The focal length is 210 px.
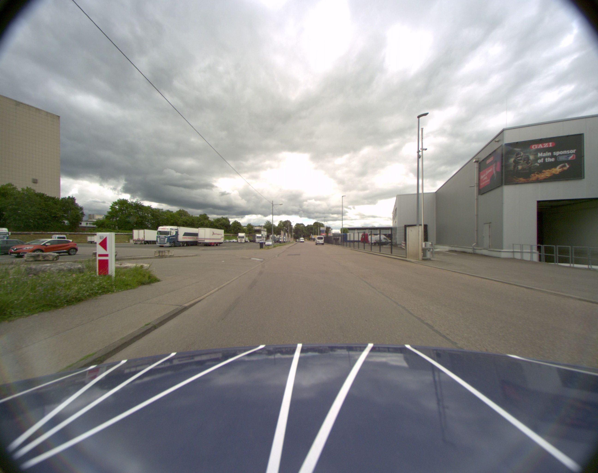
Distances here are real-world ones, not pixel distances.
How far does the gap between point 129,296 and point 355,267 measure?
959 centimetres

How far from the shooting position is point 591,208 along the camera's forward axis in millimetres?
14950

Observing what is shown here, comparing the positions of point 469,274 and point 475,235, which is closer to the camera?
point 469,274

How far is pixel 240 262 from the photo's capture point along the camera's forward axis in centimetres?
1469

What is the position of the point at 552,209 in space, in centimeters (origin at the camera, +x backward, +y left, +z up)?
(-1844, -2220, 256)

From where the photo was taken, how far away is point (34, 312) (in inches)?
154

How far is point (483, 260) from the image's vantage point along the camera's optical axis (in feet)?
48.7

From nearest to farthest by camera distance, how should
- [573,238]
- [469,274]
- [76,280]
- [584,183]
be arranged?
[76,280]
[469,274]
[584,183]
[573,238]

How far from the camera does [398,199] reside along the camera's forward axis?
38.2 m

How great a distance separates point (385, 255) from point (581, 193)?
1282 centimetres

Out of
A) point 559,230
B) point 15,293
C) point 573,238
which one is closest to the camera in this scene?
point 15,293

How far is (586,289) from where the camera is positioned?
20.3 ft

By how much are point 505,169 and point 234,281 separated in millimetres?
20186

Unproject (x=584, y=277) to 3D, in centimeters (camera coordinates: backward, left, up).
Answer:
(-825, -1115, -149)

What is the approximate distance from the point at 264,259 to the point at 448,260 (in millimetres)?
13450

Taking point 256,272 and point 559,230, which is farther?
point 559,230

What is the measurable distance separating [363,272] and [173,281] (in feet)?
26.6

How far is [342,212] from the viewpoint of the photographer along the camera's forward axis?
39.8 m

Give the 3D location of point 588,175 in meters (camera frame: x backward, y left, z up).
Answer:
(-13.80, -18.96, 4.14)

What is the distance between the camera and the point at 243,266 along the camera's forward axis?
41.3 ft

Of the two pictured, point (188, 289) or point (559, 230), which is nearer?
point (188, 289)

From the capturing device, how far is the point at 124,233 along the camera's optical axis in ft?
258

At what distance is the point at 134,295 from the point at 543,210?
30736 millimetres
